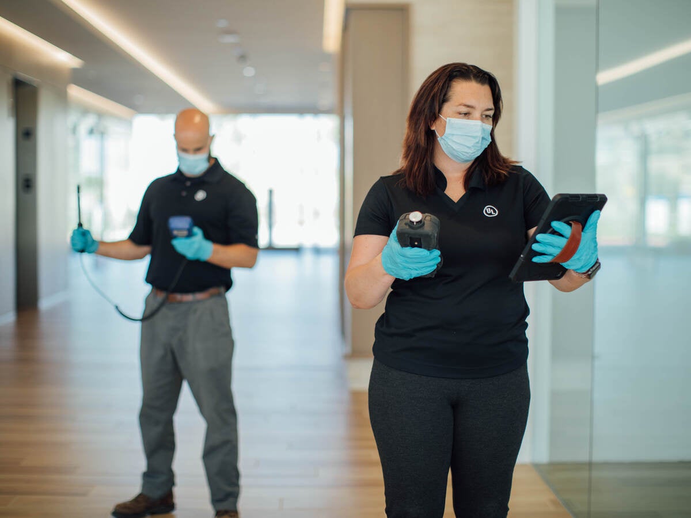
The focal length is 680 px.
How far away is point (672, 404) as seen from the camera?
80.8 inches

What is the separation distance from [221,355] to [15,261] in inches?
236

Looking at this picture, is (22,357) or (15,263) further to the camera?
(15,263)

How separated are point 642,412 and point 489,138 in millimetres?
1205

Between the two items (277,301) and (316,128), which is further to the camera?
(316,128)

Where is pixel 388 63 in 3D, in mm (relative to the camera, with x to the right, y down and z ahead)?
(286, -1302, 4555)

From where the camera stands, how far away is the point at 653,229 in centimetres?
218

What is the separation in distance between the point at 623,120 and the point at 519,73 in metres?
0.90

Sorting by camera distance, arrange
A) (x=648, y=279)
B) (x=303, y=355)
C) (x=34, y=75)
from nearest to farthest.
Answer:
(x=648, y=279) → (x=303, y=355) → (x=34, y=75)

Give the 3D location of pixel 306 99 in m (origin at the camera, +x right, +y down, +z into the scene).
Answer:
(-0.75, -3.04, 13.03)

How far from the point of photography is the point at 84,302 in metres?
8.16

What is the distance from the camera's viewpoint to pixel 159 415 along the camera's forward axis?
8.40ft

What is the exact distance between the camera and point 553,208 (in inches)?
53.2

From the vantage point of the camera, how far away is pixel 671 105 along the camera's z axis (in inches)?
79.9

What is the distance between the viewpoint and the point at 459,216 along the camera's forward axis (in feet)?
4.91

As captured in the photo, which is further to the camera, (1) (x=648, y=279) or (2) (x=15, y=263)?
(2) (x=15, y=263)

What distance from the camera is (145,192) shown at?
102 inches

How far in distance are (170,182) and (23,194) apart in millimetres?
6030

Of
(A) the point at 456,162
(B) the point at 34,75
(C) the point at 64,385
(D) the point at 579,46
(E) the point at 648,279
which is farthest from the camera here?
(B) the point at 34,75

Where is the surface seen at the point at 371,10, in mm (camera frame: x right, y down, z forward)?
(167, -1627, 4469)

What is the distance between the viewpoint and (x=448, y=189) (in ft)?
5.11

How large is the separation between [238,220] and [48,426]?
1963mm

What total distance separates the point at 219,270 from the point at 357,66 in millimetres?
2458
